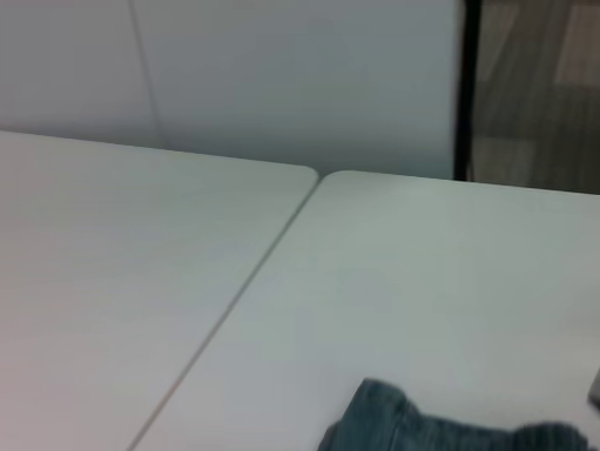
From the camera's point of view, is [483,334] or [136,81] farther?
[136,81]

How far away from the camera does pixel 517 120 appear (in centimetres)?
237.8

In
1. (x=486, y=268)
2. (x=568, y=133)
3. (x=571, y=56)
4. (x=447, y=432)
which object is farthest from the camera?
(x=571, y=56)

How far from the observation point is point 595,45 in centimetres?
279.7

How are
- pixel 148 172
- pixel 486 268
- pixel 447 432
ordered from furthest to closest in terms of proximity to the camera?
pixel 148 172
pixel 486 268
pixel 447 432

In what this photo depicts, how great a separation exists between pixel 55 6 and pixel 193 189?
0.987 feet

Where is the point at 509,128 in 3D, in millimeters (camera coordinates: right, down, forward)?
(678, -315, 2340)

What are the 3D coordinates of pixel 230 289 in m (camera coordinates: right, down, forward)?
(-0.066, 0.061, 0.679)

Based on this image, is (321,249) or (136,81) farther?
(136,81)

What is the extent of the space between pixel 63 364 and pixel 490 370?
0.355 m

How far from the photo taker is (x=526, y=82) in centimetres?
259.4

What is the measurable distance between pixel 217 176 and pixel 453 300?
351mm

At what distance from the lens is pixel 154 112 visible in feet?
3.119

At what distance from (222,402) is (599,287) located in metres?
0.336

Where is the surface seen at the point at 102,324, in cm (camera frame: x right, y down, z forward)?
(-18.0, 9.1, 65.6)

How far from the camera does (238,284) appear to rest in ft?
2.239

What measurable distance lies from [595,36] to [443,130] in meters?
2.356

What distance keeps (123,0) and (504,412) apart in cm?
64.3

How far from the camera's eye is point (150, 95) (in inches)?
36.90

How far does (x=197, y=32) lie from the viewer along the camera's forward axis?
860mm

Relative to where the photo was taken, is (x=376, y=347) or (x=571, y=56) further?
(x=571, y=56)

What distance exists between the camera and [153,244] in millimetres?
755

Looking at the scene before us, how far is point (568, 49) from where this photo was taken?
2.783 m
